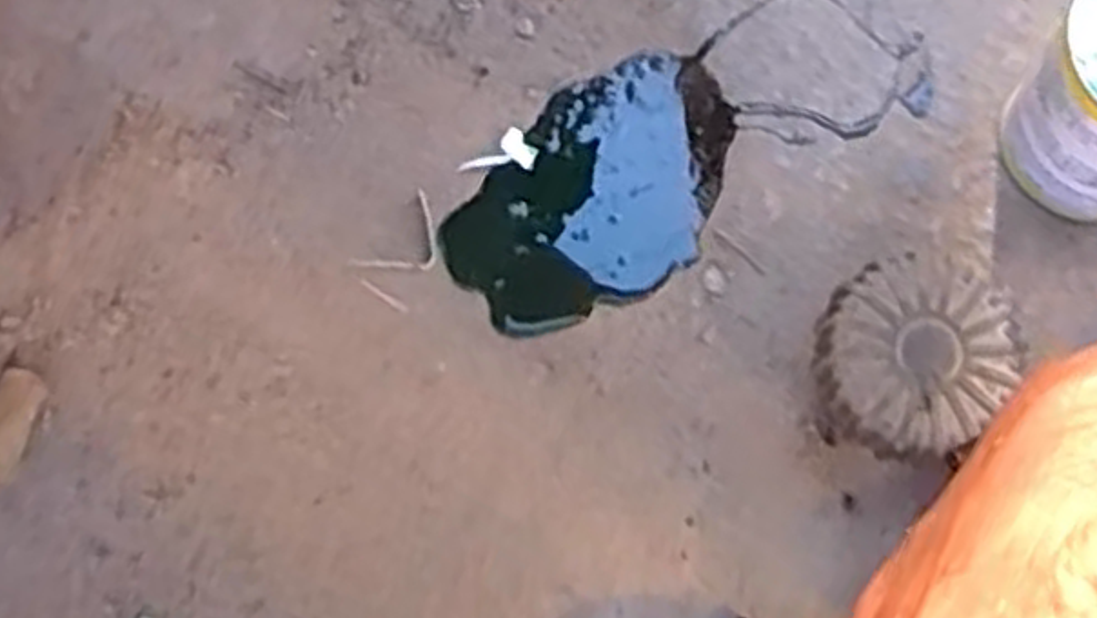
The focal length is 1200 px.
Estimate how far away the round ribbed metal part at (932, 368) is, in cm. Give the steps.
Opposite edges: (812, 359), (1025, 359)
True size: about 7.7 cm
Apparent size = 1025 - 812 = 213 px
Depth = focal length * true size / apparent size = 1200 * 7.7 / 213 = 43.4 cm
